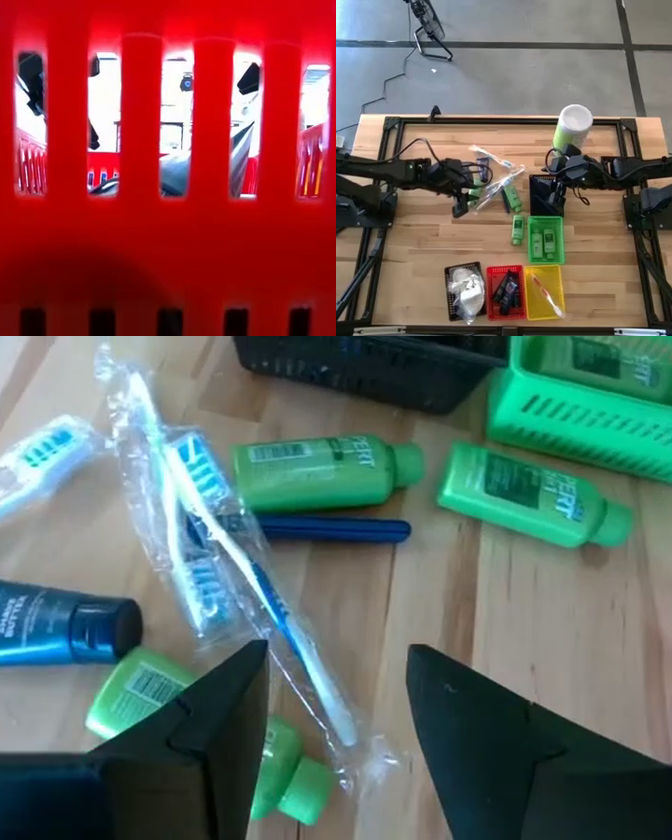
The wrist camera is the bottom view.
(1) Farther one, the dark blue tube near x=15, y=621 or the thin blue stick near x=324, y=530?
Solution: the thin blue stick
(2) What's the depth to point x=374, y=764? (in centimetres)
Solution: ~19.8 centimetres
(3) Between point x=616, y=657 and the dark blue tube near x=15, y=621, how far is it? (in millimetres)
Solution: ~282 millimetres
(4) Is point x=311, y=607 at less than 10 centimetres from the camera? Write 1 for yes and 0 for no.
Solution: 0
